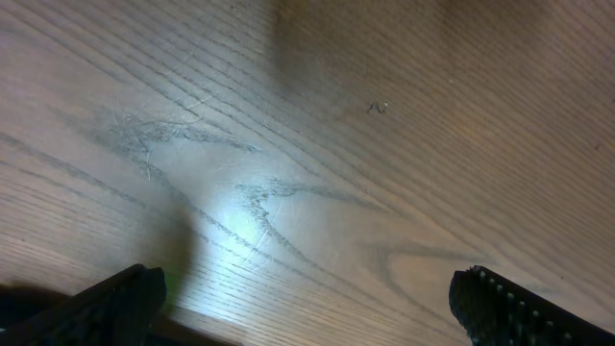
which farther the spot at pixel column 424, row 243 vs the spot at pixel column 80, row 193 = the spot at pixel column 424, row 243
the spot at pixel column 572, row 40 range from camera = 7 inches
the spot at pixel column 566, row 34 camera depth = 7 inches
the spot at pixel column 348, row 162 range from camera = 8 inches
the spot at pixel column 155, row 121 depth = 8 inches
